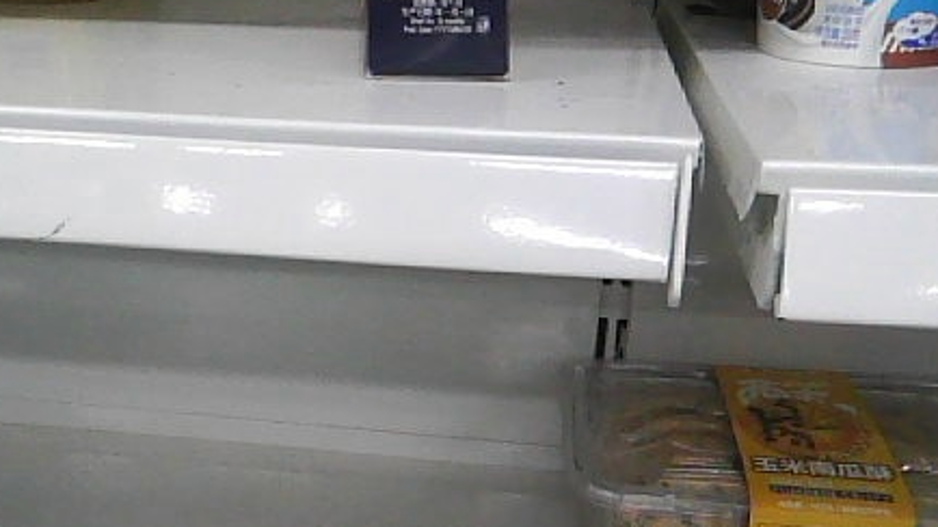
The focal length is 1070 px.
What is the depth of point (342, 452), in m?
0.713
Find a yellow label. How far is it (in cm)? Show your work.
Position in the image: (833, 515)
Opposite edges: (751, 505), (911, 500)
Size in the image = √((911 − 751)² + (505 − 500)²) = 160 px
Real size ≈ 7.3 cm
Depth = focal length × real size / size in the image = 1070 × 7.3 / 160 = 48.8 cm
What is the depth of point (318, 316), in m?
0.678
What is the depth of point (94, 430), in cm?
73.8
